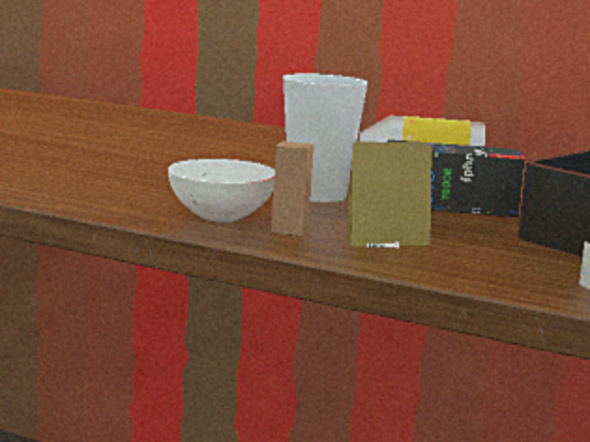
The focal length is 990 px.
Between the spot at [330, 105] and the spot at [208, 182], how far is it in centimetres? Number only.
16.0
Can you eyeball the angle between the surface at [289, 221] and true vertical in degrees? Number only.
0
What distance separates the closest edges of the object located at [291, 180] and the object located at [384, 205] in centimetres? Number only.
3.6
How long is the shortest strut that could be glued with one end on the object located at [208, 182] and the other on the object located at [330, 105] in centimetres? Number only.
5.5
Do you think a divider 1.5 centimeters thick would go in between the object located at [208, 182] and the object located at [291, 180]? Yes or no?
no
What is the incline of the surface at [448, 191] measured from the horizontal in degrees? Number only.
90
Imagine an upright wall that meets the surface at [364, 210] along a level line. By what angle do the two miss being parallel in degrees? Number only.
11
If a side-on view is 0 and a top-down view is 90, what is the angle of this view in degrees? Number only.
15
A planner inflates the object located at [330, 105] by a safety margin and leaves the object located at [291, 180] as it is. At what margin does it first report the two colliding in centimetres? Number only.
9.4
